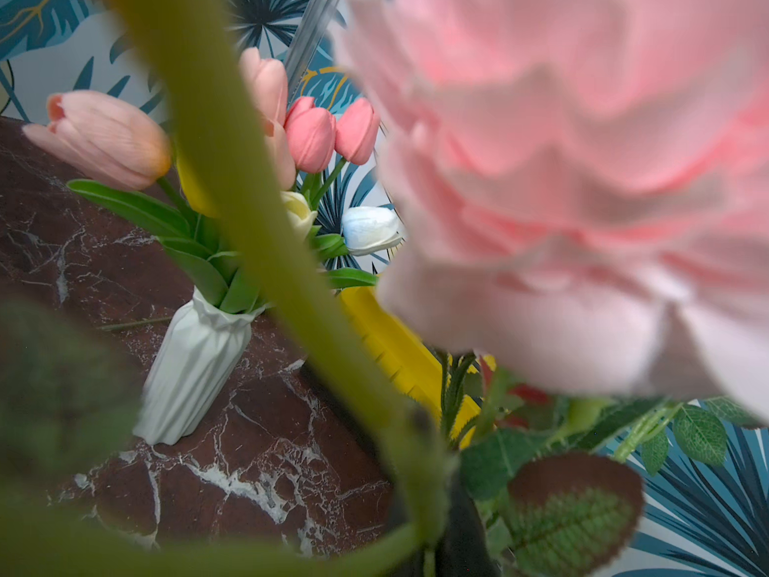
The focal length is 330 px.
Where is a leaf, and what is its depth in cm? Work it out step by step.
Pixel: (698, 426)
Edges: (691, 458), (711, 412)
Size in pixels = √((711 - 691)² + (458 - 412)²) = 50 px
Real size ≈ 3.2 cm
Distance from the camera = focal length × real size / size in pixels = 330 × 3.2 / 50 = 21.1 cm
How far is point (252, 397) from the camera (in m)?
0.422
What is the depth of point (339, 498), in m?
0.408
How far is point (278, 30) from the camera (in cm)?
66.8
